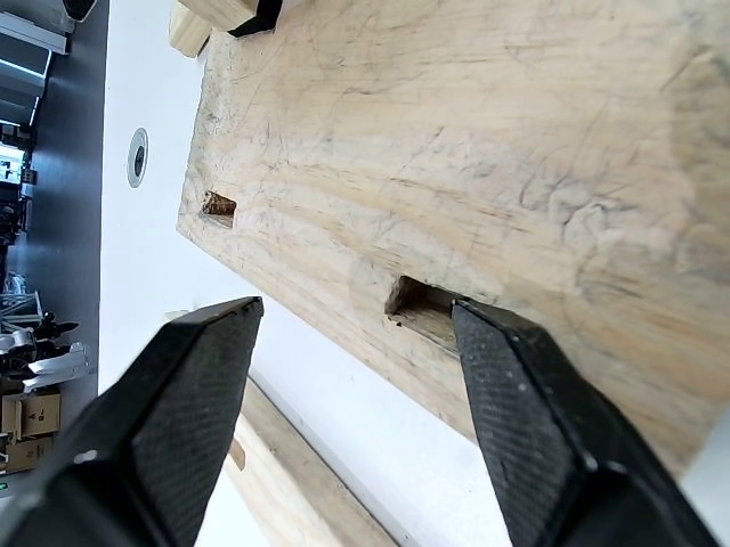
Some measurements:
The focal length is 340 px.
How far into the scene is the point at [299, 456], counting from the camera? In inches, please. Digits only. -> 6.1
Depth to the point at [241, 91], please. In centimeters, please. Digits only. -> 17.8
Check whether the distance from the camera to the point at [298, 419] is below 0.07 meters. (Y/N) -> N
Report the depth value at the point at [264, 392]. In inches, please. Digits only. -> 7.4
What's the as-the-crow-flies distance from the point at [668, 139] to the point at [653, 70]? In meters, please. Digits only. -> 0.016
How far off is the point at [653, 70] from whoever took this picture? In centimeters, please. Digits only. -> 7.4
